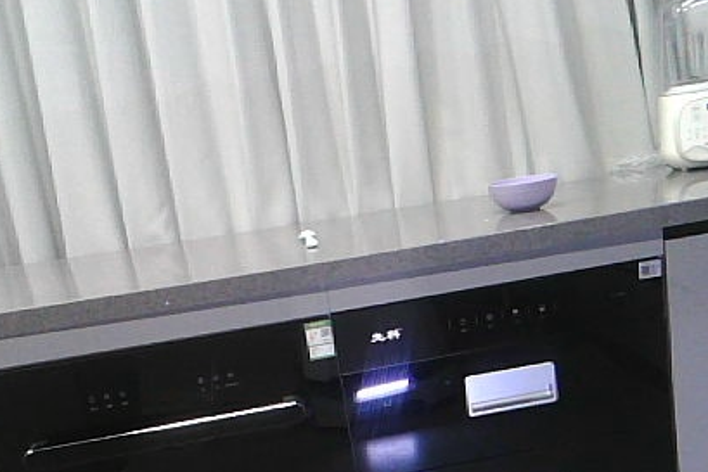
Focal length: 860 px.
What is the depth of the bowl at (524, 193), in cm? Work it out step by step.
Physical size ≈ 11.4 cm
Edge pixels: (493, 198), (554, 189)
Size in pixels = √((554 - 493)² + (198 - 189)²) = 62 px
Depth = focal length · physical size / size in pixels = 860 · 11.4 / 62 = 158.1 cm
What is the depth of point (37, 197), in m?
1.931
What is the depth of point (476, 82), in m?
1.953
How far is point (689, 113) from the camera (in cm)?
179.6
